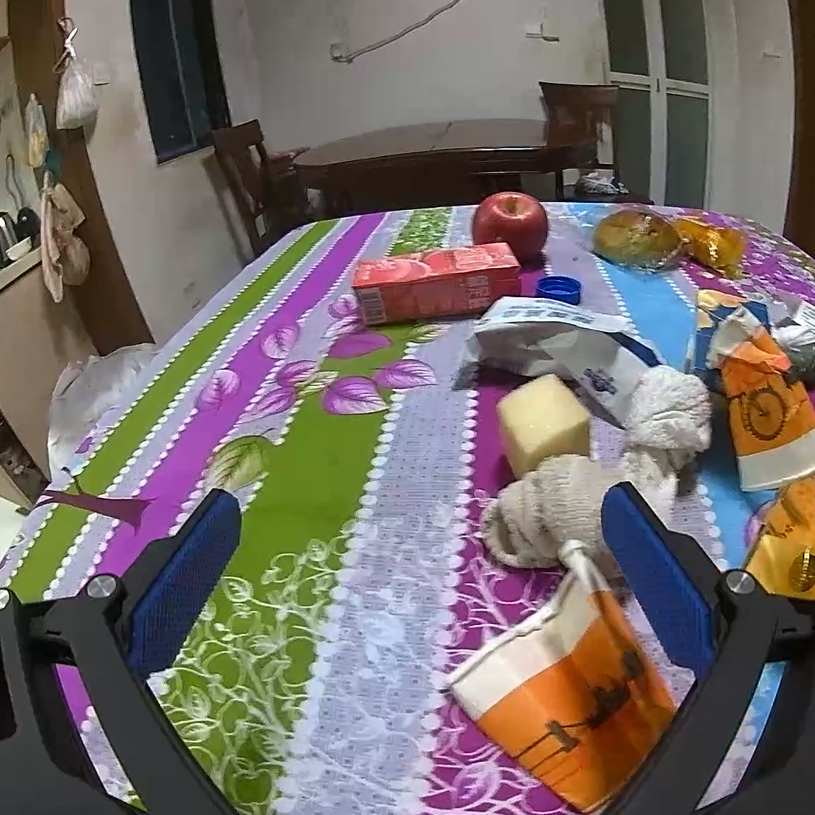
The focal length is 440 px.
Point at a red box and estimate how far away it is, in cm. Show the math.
Location: (464, 279)
Opposite edges: (355, 295), (518, 272)
Apparent size = sqrt((518 - 355)^2 + (295 - 272)^2) = 165 px
True size: about 12.9 cm
Distance = focal length * true size / apparent size = 440 * 12.9 / 165 = 34.4 cm
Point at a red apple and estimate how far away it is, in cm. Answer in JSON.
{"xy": [511, 218], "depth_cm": 39.1}
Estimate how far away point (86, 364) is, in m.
1.31
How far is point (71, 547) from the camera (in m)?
0.18
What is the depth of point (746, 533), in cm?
15.3
